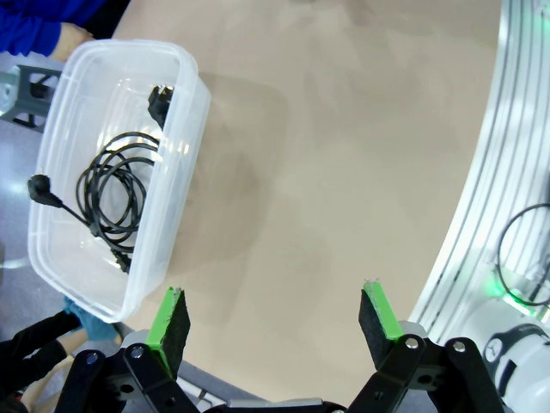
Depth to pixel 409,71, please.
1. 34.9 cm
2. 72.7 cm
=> 1
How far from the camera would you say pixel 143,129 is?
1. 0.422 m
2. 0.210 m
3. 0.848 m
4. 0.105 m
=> 1
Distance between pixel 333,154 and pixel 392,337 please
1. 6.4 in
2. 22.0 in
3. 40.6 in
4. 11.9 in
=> 4
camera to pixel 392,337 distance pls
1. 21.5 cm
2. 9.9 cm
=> 2
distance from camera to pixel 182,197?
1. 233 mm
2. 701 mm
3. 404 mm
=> 3
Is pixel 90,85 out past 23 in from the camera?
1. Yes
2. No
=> 2
